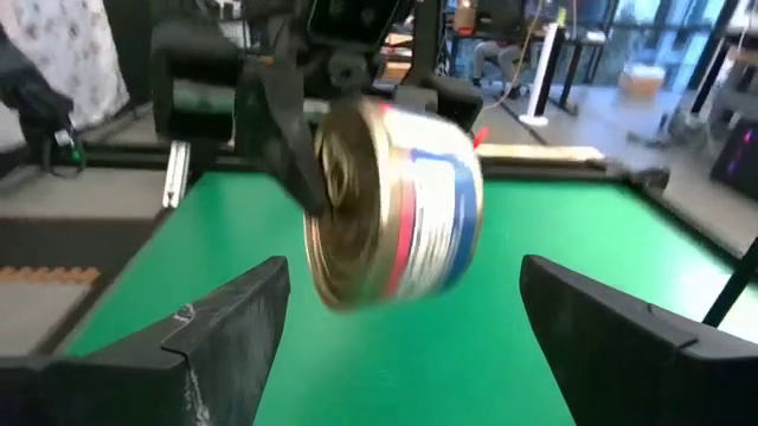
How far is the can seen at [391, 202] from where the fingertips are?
1.1 inches
